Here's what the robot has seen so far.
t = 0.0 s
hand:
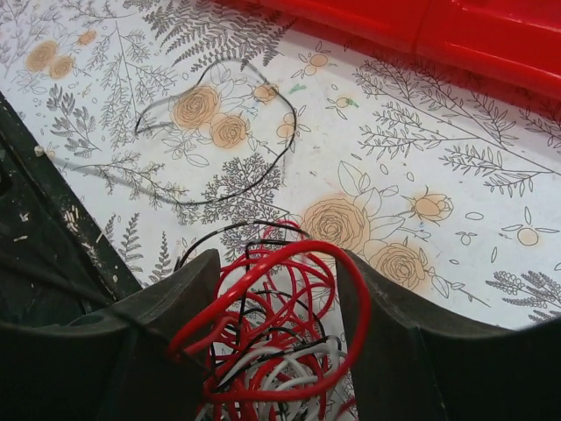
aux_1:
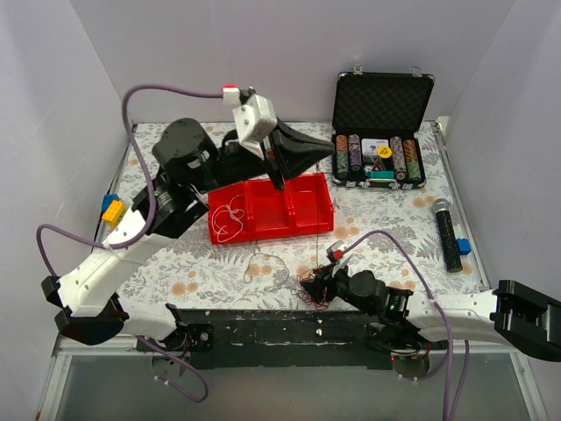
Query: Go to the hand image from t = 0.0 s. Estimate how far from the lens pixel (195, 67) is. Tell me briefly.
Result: 28.0 cm, roughly.
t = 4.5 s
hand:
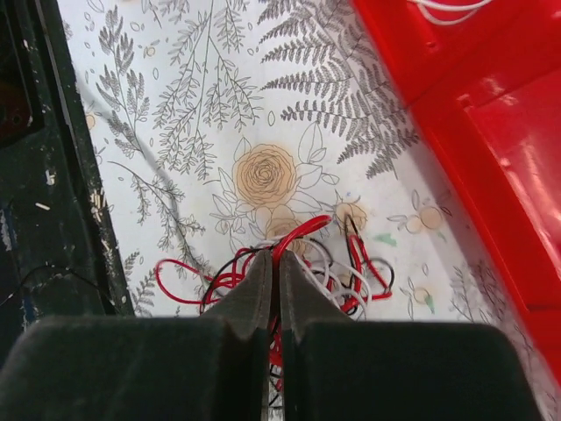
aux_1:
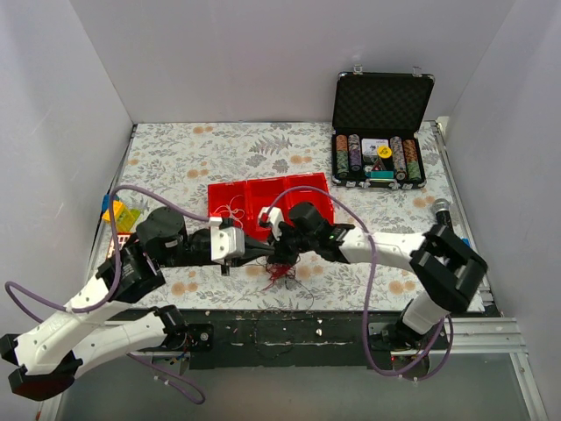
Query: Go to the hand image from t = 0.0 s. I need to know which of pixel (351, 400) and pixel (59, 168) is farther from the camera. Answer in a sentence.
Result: Pixel (59, 168) sits farther back.
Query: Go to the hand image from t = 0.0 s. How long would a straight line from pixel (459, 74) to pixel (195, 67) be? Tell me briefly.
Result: Estimated: 19.6 cm.
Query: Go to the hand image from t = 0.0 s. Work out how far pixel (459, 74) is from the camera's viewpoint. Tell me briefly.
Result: 21.2 cm.
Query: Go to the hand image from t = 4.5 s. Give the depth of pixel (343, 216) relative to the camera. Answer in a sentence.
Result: The camera is 20.0 cm from pixel (343, 216).
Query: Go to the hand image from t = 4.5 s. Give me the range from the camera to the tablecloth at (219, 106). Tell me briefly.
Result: Approximately 22.1 cm.
